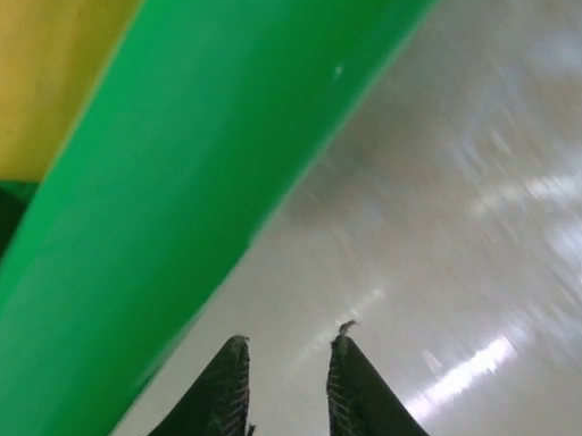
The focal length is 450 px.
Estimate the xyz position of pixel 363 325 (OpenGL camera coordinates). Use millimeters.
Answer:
(22, -33, -136)

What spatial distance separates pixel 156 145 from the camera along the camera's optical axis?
77 millimetres

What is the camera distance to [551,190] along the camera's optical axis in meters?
0.116

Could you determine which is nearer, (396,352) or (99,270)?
(99,270)

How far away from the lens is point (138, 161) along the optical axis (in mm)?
78

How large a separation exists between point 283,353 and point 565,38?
0.117m

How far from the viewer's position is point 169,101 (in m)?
0.076

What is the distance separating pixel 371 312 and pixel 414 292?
0.047 feet

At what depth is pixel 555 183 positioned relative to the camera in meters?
0.115

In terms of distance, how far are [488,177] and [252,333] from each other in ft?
0.277

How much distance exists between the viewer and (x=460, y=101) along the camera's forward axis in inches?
4.50

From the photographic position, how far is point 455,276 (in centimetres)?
12.7

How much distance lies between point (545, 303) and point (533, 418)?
3.8cm

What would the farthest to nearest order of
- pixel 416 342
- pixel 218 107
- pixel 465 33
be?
pixel 416 342 > pixel 465 33 > pixel 218 107

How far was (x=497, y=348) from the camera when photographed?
0.131 metres

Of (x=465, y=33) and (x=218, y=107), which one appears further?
(x=465, y=33)

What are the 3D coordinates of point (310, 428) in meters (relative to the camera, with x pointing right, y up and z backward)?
(0.007, -0.070, -0.150)

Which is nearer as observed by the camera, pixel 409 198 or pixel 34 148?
pixel 34 148

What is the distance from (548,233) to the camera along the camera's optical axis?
0.392 ft

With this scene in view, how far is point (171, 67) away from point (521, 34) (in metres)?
0.085

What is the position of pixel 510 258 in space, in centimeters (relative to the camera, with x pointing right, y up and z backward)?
(6.0, -1.1, -12.3)

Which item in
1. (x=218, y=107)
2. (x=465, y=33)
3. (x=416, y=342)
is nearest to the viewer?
(x=218, y=107)
